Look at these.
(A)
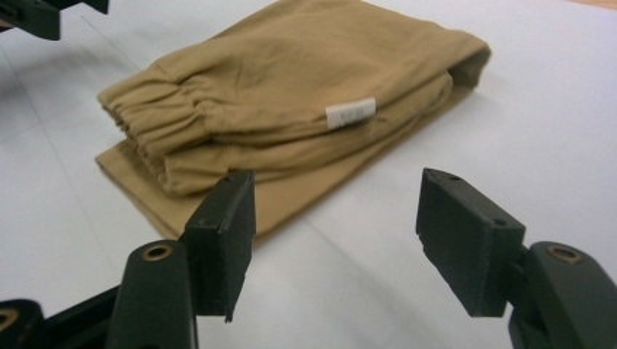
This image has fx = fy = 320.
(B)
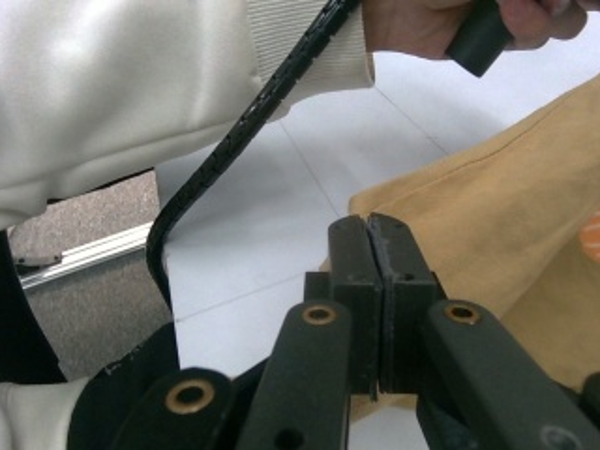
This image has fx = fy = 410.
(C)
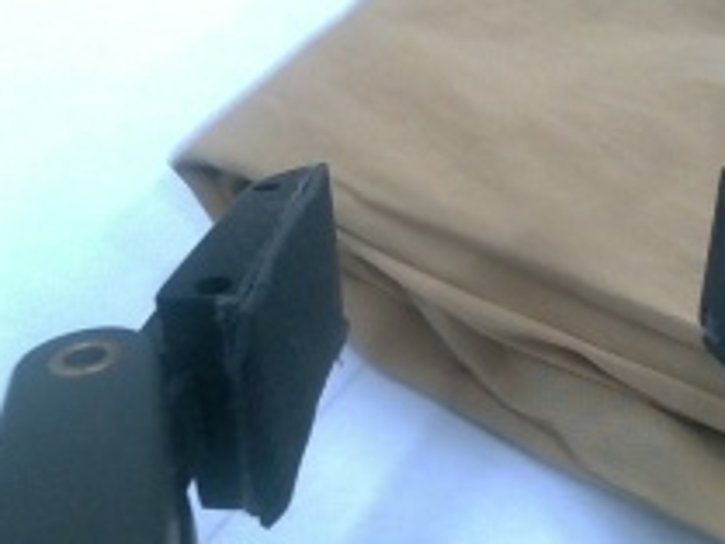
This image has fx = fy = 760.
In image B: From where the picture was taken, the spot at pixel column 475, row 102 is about 32.3 cm away.
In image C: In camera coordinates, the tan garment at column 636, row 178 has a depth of 16.8 cm.
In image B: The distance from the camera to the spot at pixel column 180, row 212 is 24.3 cm.
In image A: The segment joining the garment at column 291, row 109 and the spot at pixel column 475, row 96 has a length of 13.1 cm.
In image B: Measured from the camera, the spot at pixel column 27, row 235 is 131.5 cm away.
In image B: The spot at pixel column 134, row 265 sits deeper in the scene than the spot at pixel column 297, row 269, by 92.4 cm.
